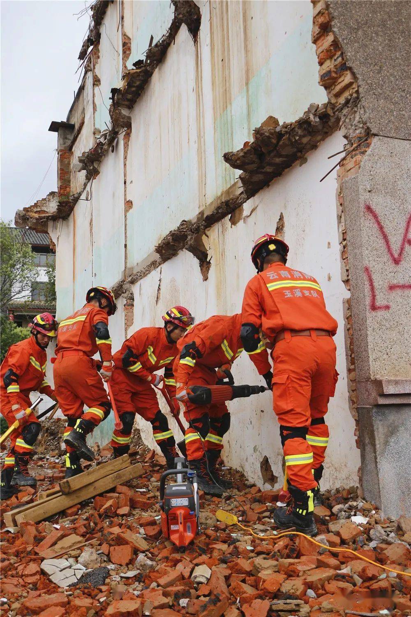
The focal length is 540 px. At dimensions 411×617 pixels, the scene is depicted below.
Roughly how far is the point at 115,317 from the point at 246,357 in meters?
5.09

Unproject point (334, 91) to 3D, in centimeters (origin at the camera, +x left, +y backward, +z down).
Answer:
(-105, -443, -177)

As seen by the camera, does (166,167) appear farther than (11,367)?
Yes

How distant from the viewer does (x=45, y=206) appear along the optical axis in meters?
15.6

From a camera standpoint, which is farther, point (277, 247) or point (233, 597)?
point (277, 247)

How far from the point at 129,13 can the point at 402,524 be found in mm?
10125

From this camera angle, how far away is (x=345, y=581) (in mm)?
2996

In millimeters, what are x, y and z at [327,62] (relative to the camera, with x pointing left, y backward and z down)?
(-998, -4434, -2008)

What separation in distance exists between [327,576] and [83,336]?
359 centimetres

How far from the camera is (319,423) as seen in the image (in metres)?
4.07

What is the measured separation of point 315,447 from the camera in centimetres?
404

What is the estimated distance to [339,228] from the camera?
4363 millimetres

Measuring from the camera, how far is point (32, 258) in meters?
25.9

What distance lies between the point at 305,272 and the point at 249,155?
48.2 inches

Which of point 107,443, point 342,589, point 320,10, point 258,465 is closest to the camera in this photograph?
point 342,589

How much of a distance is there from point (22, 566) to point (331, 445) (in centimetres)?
245

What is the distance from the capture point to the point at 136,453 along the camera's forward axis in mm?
7289

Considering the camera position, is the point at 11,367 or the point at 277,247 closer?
the point at 277,247

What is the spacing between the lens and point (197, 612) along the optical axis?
2.86m

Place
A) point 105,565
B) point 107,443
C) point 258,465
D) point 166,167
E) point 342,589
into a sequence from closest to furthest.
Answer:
1. point 342,589
2. point 105,565
3. point 258,465
4. point 166,167
5. point 107,443

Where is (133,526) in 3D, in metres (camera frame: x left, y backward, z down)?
(0.56, -4.25, 1.71)

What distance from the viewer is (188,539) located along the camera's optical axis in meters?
3.65

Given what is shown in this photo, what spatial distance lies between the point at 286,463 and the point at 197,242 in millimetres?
3781
